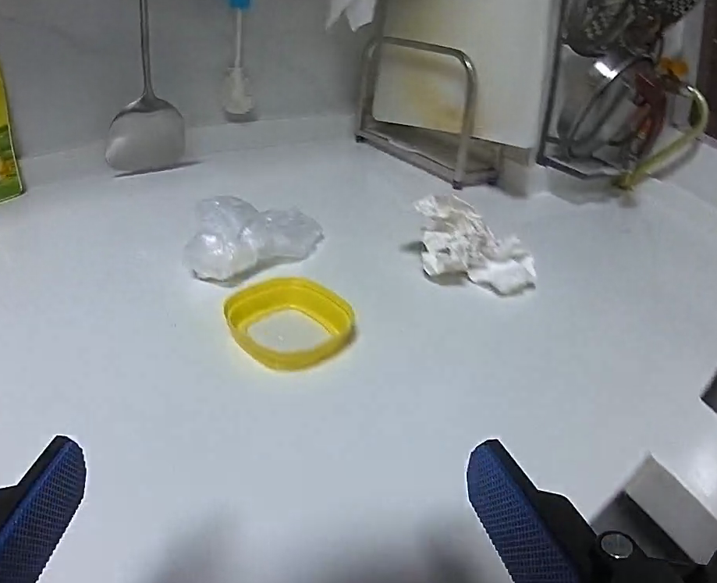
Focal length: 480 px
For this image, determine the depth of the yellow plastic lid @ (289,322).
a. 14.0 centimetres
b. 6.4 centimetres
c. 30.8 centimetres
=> c.
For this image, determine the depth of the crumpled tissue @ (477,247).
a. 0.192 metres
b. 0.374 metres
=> b.
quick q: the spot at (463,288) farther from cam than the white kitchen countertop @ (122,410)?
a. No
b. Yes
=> b.
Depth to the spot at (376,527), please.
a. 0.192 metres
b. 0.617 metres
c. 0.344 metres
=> a.
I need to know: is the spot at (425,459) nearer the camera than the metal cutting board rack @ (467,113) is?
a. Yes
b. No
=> a.
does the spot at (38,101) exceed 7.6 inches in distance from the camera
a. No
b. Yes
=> b.
